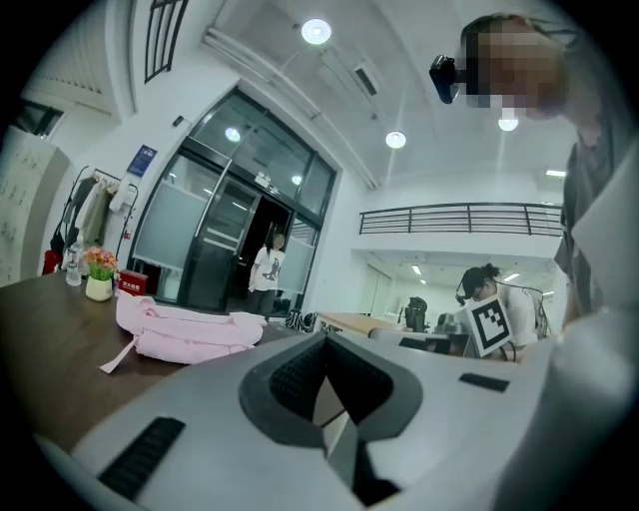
> please estimate depth for the surface at x=265, y=160
Use metres. Just the number.
2.81
> please estimate depth for the surface at x=425, y=161
Use metres. Just the number.
3.38
> please estimate depth for the surface at x=378, y=269
Use metres. Just the number.
6.26
> please estimate depth for the surface at x=285, y=261
Use metres. Just the number.
3.32
> please estimate depth for the surface at x=413, y=170
Use metres. Just the number.
3.86
